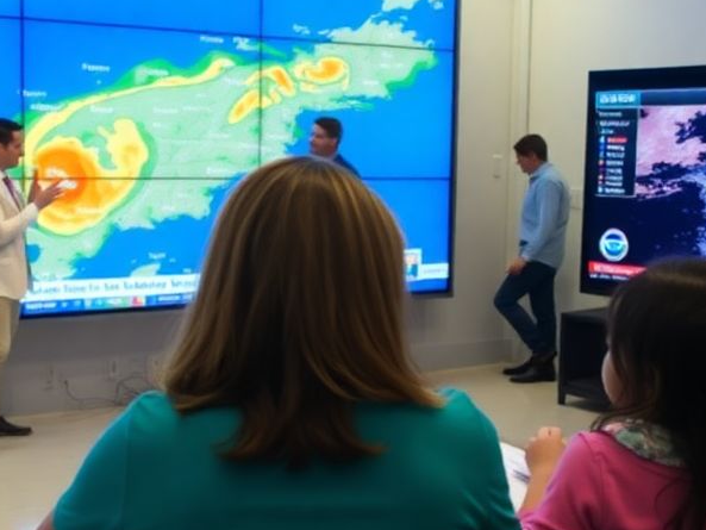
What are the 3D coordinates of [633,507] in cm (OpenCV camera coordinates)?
(36, 31, 146)

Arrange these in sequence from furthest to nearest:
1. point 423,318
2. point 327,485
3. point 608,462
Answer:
point 423,318
point 608,462
point 327,485

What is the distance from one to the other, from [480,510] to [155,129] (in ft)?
14.4

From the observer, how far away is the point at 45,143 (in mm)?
5144

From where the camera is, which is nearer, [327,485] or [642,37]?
[327,485]

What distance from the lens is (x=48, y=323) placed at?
213 inches

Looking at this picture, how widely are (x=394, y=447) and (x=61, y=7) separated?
14.3 ft

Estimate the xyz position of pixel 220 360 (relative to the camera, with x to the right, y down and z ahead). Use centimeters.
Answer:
(-14, 10, 123)

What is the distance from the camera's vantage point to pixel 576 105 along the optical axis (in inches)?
256

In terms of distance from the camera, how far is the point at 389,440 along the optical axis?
123 centimetres

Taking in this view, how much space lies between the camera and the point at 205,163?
5.59 meters

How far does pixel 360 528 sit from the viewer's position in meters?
1.22

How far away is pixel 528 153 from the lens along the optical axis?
20.5ft

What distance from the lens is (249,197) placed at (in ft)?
4.17

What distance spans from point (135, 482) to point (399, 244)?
0.39m

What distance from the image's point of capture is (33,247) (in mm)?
5124

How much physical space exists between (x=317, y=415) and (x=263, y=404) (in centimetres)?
6

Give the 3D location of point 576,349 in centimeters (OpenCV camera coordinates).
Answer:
(117, 44, 593)

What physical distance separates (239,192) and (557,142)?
219 inches

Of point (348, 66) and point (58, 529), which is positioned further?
point (348, 66)

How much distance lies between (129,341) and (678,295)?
4.52 metres

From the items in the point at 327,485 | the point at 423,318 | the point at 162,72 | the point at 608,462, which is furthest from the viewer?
the point at 423,318

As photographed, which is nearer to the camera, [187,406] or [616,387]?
[187,406]
